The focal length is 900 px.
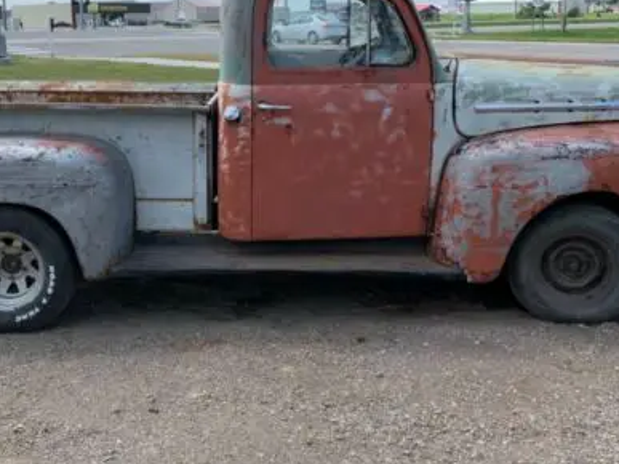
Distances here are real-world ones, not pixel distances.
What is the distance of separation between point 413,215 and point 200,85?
2.11 meters

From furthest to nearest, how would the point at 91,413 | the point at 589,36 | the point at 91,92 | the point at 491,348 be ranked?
the point at 589,36
the point at 91,92
the point at 491,348
the point at 91,413

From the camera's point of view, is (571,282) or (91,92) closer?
(571,282)

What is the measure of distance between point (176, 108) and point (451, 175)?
158 cm

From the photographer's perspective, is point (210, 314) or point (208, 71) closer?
point (210, 314)

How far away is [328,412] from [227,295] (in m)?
1.81

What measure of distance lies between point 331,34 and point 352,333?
167 cm

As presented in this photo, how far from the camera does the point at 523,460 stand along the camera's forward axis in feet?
12.3

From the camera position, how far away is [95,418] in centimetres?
403

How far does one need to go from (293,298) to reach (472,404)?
1.75m

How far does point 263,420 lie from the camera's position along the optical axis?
4.03m

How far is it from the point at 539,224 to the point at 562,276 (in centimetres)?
35

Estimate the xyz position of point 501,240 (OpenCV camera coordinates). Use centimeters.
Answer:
(105, 5, 503)

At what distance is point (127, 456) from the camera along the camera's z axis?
3708 mm

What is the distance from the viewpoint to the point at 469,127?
5.09 metres

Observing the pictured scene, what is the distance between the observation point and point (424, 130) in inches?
198

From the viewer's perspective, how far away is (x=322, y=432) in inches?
154

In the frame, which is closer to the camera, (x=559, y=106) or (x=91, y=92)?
(x=559, y=106)

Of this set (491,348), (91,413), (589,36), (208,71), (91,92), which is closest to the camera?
(91,413)

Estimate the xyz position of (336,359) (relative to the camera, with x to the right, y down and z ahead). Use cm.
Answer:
(14, 65, 469)

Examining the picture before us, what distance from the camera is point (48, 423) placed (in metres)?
3.99

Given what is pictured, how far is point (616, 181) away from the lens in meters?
4.99

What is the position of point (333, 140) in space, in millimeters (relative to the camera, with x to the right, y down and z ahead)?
(133, -509, 4983)
